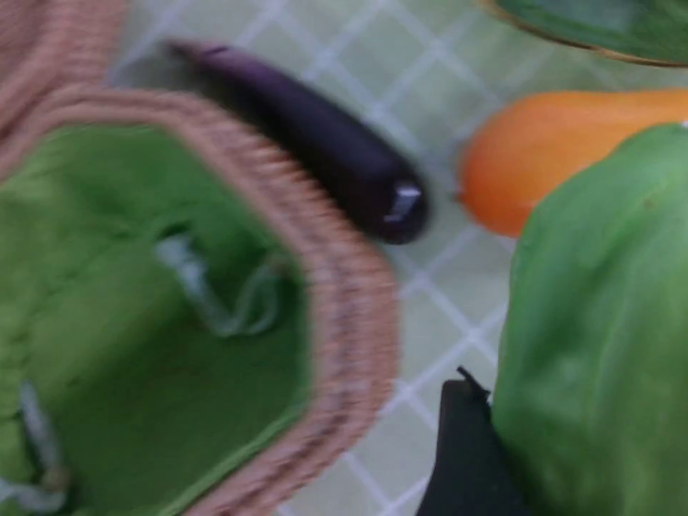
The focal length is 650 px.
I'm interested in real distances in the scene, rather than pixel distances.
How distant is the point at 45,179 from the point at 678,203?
25.0cm

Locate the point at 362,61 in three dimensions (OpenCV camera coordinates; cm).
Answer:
(1.1, -11.0, 36.3)

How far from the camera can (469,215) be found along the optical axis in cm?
34.3

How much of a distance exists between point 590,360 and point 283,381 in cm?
26.5

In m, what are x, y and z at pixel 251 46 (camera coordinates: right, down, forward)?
(-0.053, -0.122, 0.378)

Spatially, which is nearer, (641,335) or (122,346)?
(641,335)

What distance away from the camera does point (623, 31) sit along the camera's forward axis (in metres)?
0.320

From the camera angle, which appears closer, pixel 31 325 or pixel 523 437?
pixel 523 437

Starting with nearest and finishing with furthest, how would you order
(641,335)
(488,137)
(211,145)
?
(641,335) < (211,145) < (488,137)

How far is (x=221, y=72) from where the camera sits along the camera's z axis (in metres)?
0.355

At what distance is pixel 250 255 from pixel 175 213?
0.044 m

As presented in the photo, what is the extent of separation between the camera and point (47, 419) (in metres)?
0.360

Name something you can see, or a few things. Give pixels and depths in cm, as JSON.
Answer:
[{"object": "gourd", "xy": [661, 323], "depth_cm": 8.1}]

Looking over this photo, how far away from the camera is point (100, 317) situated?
1.160 ft

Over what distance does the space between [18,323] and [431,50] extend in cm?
26.1

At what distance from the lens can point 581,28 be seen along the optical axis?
1.056 ft

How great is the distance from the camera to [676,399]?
81mm

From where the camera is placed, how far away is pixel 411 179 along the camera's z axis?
0.980ft
